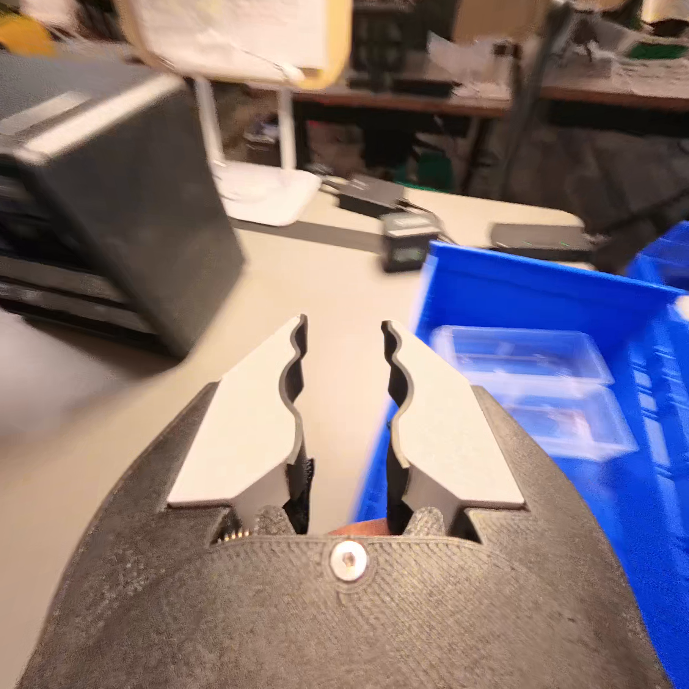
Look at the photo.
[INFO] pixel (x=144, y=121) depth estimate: 242 mm.
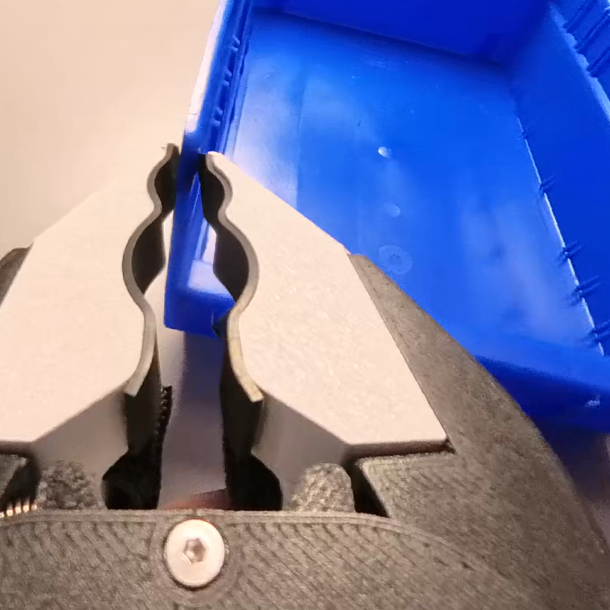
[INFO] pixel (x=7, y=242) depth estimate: 197 mm.
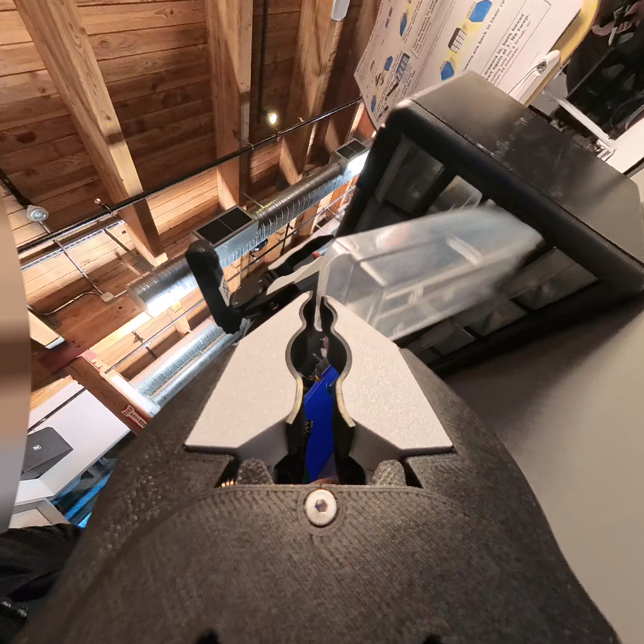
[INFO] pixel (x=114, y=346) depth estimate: 3979 mm.
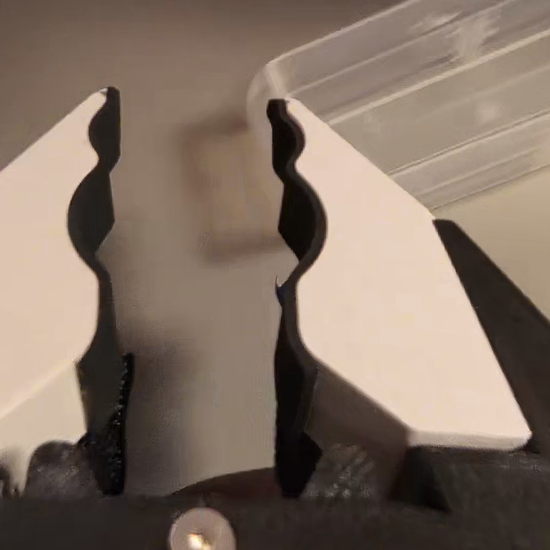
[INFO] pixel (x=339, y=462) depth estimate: 67 mm.
